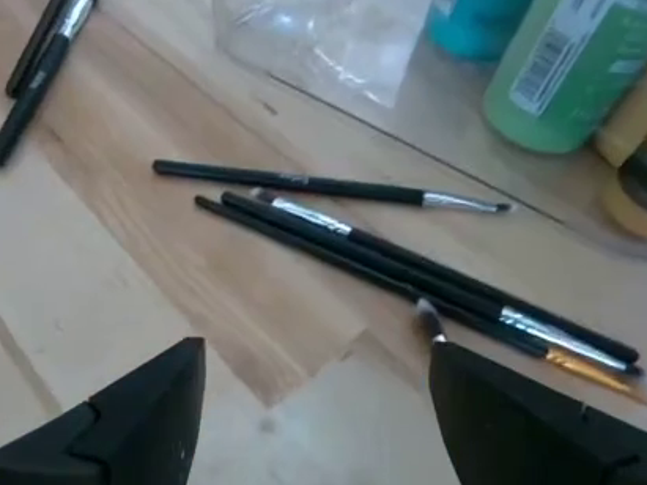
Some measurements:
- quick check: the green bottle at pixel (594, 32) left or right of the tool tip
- My answer: right.
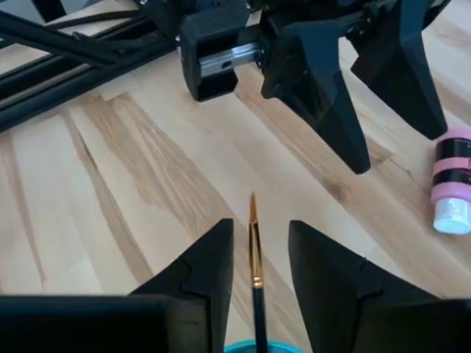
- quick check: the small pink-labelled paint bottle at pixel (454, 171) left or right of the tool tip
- My answer: right.
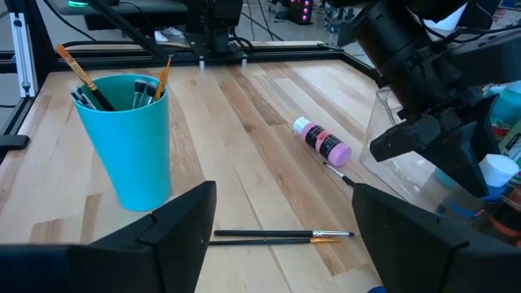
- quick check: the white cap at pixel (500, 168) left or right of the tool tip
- My answer: right.
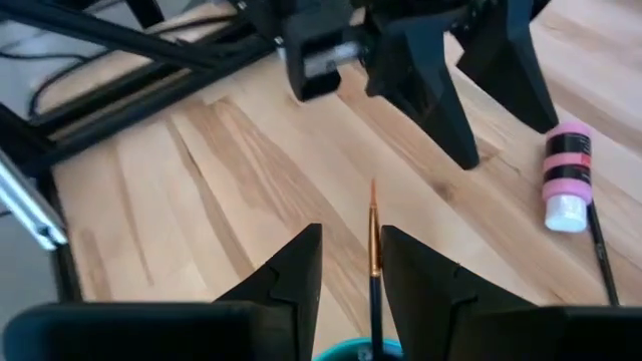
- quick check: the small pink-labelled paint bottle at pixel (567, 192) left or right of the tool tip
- My answer: right.
